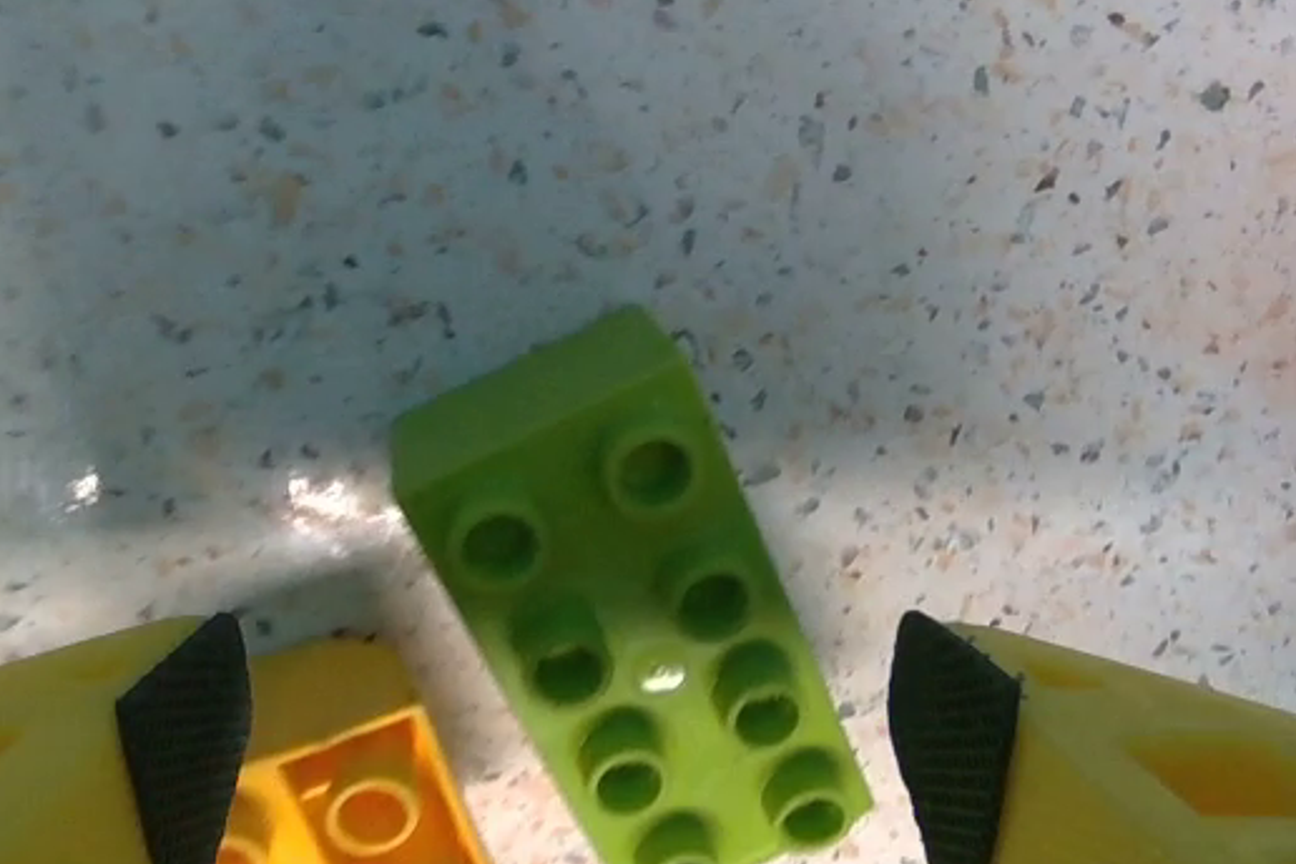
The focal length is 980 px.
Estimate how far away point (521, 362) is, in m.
0.109
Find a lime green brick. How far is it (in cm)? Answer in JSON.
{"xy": [566, 483], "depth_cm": 9.4}
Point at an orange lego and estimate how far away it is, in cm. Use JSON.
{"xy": [347, 822], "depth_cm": 9.9}
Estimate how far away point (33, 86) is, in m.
0.095
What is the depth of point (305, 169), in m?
0.101
